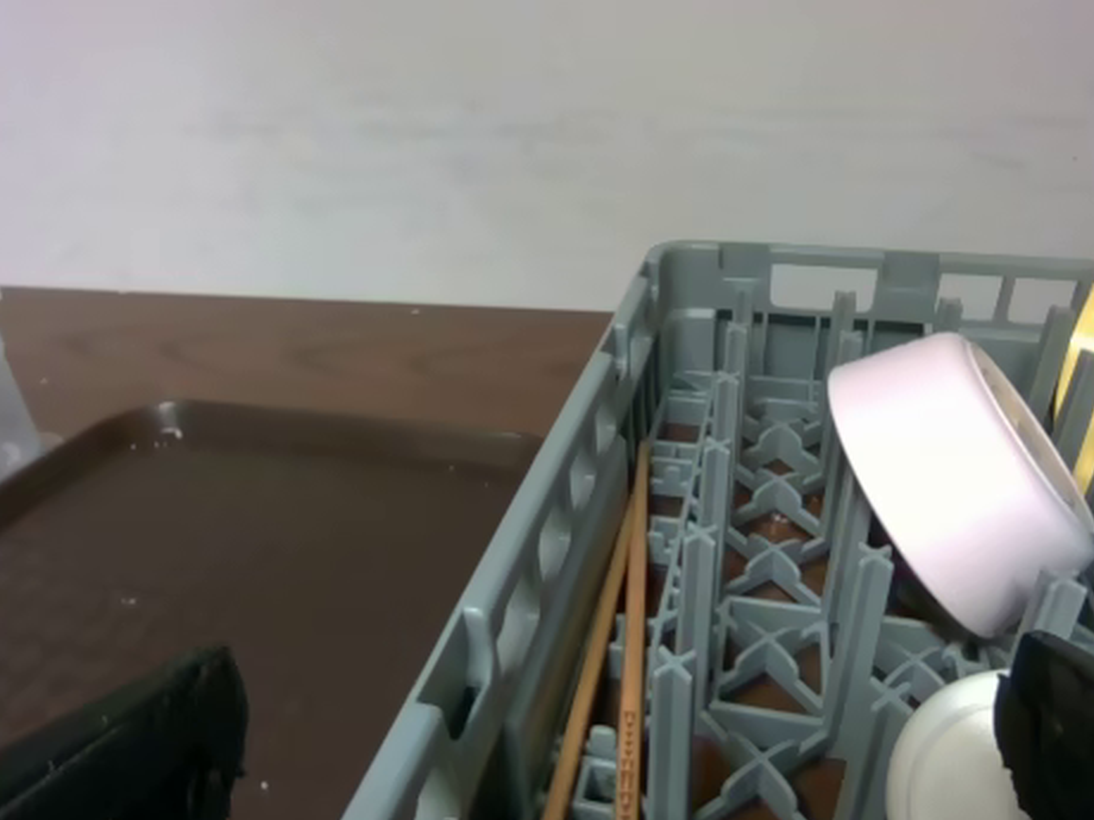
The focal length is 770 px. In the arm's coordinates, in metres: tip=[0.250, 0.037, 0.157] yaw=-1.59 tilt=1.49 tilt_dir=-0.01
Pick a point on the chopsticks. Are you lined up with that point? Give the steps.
Chopsticks: at (633, 628)
Going straight down, the gripper lands: below the picture
Error right in the picture ≈ 0.003 m
Error up in the picture ≈ 0.162 m
Picture right, in the arm's axes = (cos(yaw), sin(yaw)) = (cos(-1.59), sin(-1.59)) = (-0.019, -1.000)
Picture up, in the arm's axes = (-sin(yaw), cos(yaw)) = (1.000, -0.019)
Move = error right × picture right + error up × picture up = 0.003 × (-0.019, -1.000) + 0.162 × (1.000, -0.019) = (0.162, -0.006) m
New position = tip + move = (0.250, 0.037) + (0.162, -0.006) = (0.412, 0.031) m
Distance to move = √(0.162² + (-0.006)²) = 0.162 m
Lined up (within 0.02 m)? 0.162 ≥ 0.02, so no
